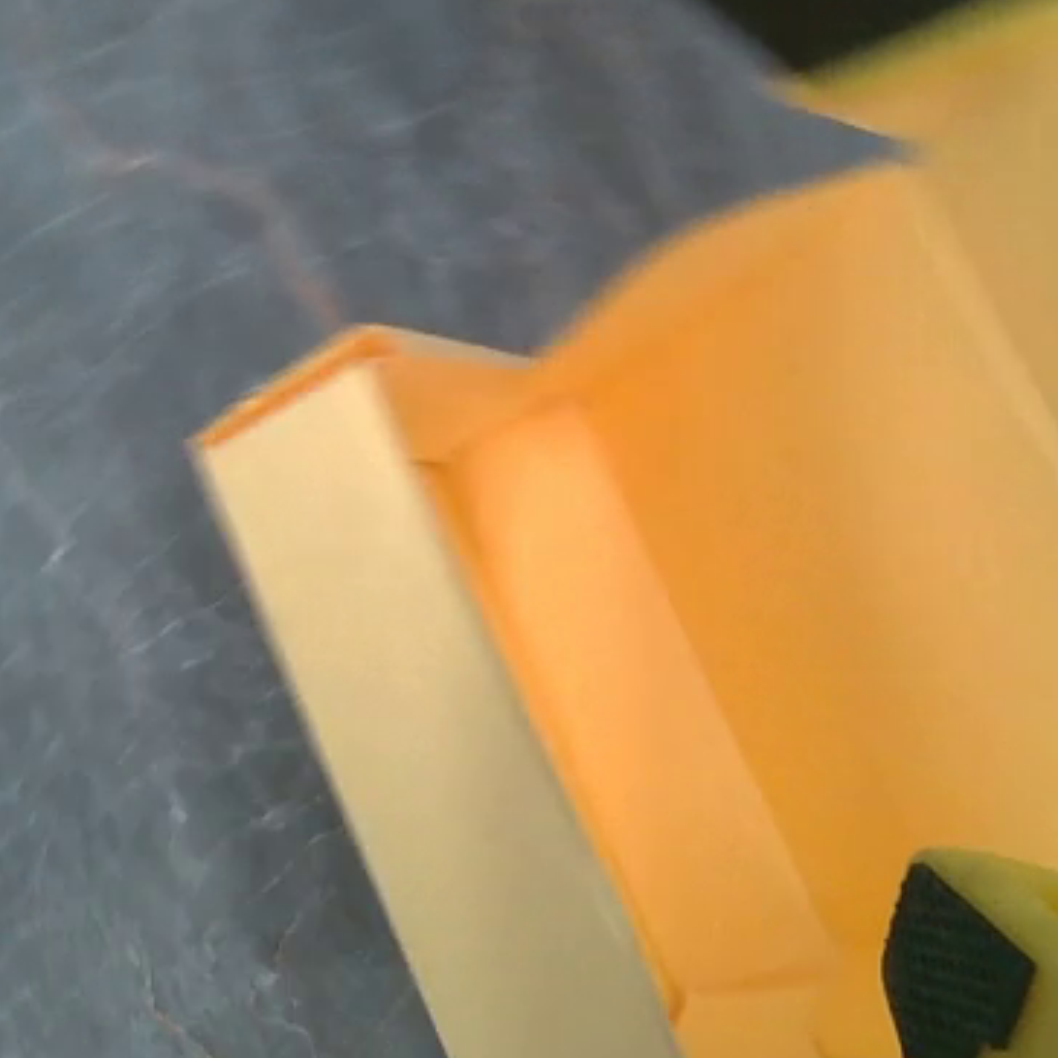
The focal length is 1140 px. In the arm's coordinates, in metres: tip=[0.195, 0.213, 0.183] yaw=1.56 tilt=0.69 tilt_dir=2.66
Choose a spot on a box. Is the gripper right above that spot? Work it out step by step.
Box: at (478, 806)
Going straight down, the gripper lands at: (131, 743)
Offset right in the image ≈ 0.040 m
Offset up in the image ≈ -0.003 m
Image right, in the arm's axes = (cos(yaw), sin(yaw)) = (cos(1.56), sin(1.56)) = (0.011, 1.000)
Image up, in the arm's axes = (-sin(yaw), cos(yaw)) = (-1.000, 0.011)
Move = offset right × image right + offset up × image up = 0.040 × (0.011, 1.000) + (-0.003) × (-1.000, 0.011) = (0.003, 0.040) m
Goal = tip + move = (0.195, 0.213) + (0.003, 0.040) = (0.198, 0.253) m
Distance to move = √(0.003² + 0.040²) = 0.040 m
Lined up (within 0.02 m)? 0.040 ≥ 0.02, so no
